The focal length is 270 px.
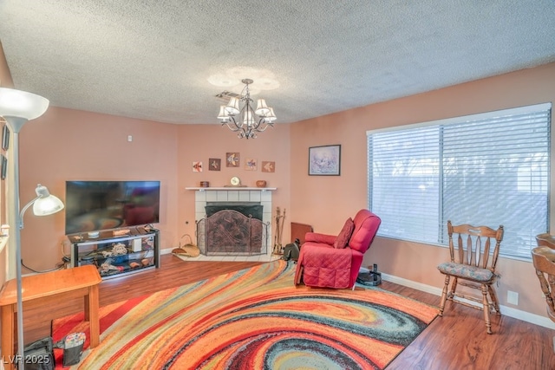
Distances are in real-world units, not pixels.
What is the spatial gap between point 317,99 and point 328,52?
1311 millimetres

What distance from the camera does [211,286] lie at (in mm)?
3459

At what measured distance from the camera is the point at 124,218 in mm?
4227

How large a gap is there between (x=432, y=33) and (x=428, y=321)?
255 centimetres

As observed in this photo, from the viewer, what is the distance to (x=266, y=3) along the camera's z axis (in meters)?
1.66

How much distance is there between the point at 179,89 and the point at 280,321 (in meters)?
2.76

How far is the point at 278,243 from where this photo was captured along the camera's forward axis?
5.11m

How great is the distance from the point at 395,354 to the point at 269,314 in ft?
3.82

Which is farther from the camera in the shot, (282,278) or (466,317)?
(282,278)

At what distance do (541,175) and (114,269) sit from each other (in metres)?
5.20

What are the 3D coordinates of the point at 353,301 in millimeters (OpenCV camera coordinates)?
(841, 1298, 2988)

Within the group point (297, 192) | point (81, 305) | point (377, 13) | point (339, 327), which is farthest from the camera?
point (297, 192)

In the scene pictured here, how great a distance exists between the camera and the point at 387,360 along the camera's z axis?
2.05 meters

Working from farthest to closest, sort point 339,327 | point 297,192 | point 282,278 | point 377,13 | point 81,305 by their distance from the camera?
point 297,192 > point 282,278 > point 81,305 > point 339,327 > point 377,13

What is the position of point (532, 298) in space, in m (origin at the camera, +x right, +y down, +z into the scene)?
(2.47, 1.10, 2.62)

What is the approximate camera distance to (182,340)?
2.27m

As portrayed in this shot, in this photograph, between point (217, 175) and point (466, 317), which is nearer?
point (466, 317)

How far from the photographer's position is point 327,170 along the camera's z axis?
4488 millimetres

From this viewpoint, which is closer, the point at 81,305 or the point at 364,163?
the point at 81,305

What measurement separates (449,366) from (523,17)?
2.52 meters

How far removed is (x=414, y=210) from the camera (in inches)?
138

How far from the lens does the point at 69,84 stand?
2.98 m

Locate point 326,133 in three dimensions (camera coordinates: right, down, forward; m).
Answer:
(0.82, -0.86, 4.51)
